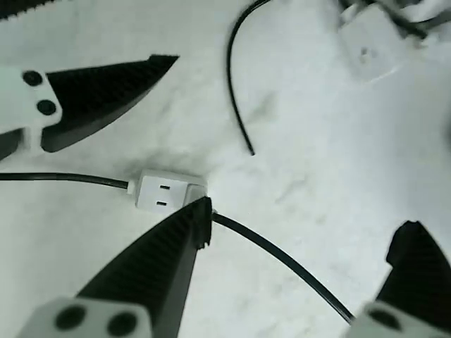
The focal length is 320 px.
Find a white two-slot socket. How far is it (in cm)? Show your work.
Position in the image: (165, 192)
Edges: (164, 213), (170, 171)
Apparent span = √((170 - 164)² + (213 - 171)²) = 42 px
Real span ≈ 3.1 cm
Distance = focal length · real span / apparent span = 320 · 3.1 / 42 = 23.6 cm
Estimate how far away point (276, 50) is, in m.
0.219
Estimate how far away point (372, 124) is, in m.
0.240
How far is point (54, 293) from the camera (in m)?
0.231
